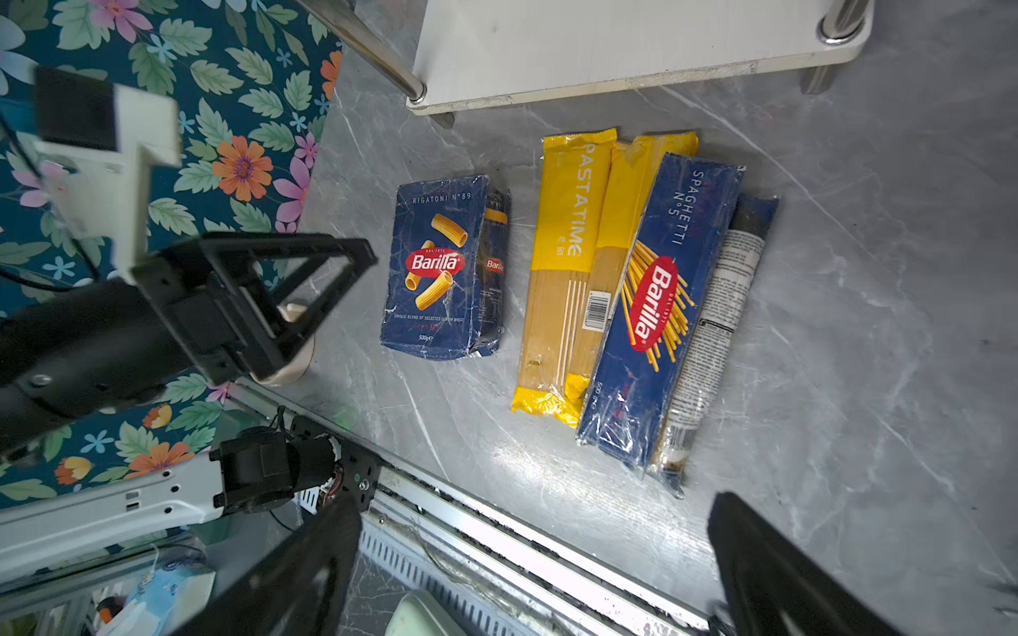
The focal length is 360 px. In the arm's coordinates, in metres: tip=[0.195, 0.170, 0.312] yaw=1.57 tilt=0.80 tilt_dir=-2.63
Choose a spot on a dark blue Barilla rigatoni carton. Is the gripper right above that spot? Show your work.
Dark blue Barilla rigatoni carton: pixel (450, 228)
Spot straight below the gripper: (655, 426)
Error right in the image ~ -0.223 m
Error up in the image ~ 0.211 m
Image right, in the arm's axes = (cos(yaw), sin(yaw)) = (cos(1.57), sin(1.57)) = (0.001, 1.000)
Image up, in the arm's axes = (-sin(yaw), cos(yaw)) = (-1.000, 0.001)
Move = error right * image right + error up * image up = -0.223 * (0.001, 1.000) + 0.211 * (-1.000, 0.001) = (-0.211, -0.223) m
New position = tip + move = (0.195, 0.170) + (-0.211, -0.223) = (-0.016, -0.053) m
Distance to move = sqrt((-0.211)**2 + (-0.223)**2) = 0.307 m
Lined up (within 0.02 m)? 0.307 >= 0.02, so no
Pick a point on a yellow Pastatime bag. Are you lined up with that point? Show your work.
Yellow Pastatime bag: pixel (578, 155)
Spot straight below the gripper: (655, 426)
Error right in the image ~ -0.069 m
Error up in the image ~ 0.281 m
Image right, in the arm's axes = (cos(yaw), sin(yaw)) = (cos(1.57), sin(1.57)) = (0.001, 1.000)
Image up, in the arm's axes = (-sin(yaw), cos(yaw)) = (-1.000, 0.001)
Move = error right * image right + error up * image up = -0.069 * (0.001, 1.000) + 0.281 * (-1.000, 0.001) = (-0.281, -0.069) m
New position = tip + move = (0.195, 0.170) + (-0.281, -0.069) = (-0.086, 0.101) m
Distance to move = sqrt((-0.281)**2 + (-0.069)**2) = 0.289 m
Lined up (within 0.02 m)? 0.289 >= 0.02, so no
